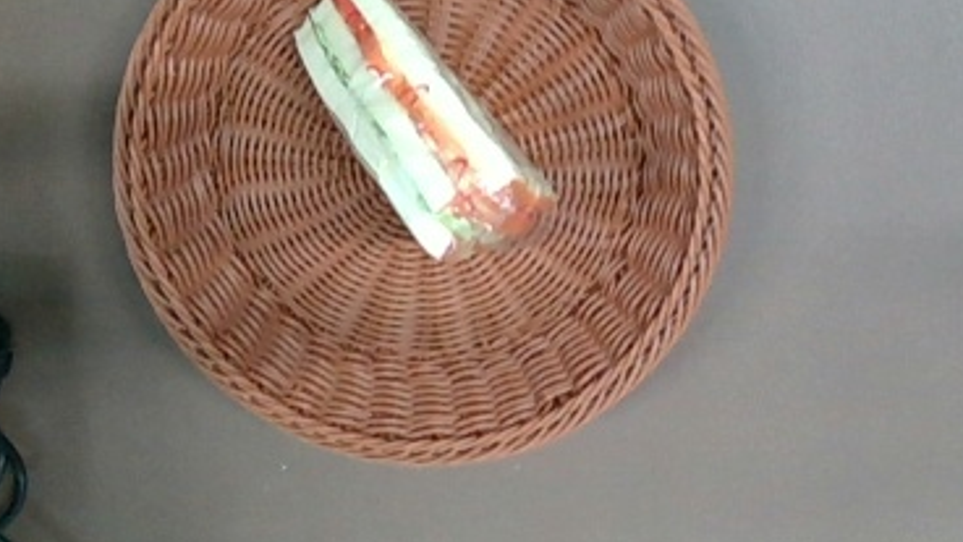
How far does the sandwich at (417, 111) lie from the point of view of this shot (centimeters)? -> The sandwich at (417, 111) lies at roughly 42.8 centimeters from the camera.
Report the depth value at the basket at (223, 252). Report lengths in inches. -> The camera sees the basket at (223, 252) at a depth of 21.0 inches.
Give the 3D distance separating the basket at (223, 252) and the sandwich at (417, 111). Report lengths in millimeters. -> The 3D distance between the basket at (223, 252) and the sandwich at (417, 111) comes to 161 millimeters.
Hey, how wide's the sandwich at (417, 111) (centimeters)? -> The width across the sandwich at (417, 111) works out to 5.4 centimeters.
